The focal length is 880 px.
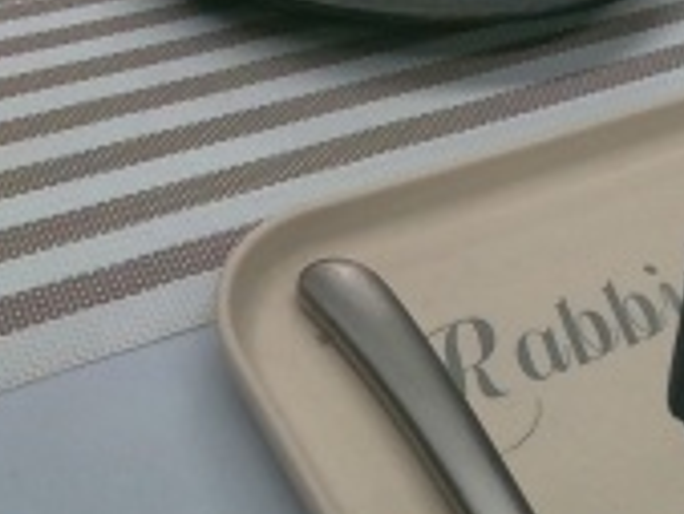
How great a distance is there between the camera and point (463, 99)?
10.46 inches

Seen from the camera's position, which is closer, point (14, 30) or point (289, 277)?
point (289, 277)

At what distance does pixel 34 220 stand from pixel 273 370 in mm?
75

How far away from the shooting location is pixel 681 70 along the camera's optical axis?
0.944ft

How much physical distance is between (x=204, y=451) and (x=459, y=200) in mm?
93

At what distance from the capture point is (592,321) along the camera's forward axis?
20.3 cm

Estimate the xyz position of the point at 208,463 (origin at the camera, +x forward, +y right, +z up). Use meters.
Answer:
(0.168, -0.026, -0.039)

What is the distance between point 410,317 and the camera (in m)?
0.192

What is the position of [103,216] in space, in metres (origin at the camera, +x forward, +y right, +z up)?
(0.213, -0.060, 0.010)

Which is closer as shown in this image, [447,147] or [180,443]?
[180,443]

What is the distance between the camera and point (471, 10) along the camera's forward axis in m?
0.269

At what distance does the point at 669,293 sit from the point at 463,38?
0.118 m

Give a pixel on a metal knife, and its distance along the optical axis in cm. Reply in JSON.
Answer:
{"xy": [459, 463], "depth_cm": 16.6}

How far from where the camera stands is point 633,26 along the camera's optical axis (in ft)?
1.007

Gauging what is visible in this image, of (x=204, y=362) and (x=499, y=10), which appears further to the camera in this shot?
(x=499, y=10)

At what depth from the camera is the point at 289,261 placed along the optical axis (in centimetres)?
20.1

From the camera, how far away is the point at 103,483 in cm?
16.2

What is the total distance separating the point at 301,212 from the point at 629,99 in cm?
12.4
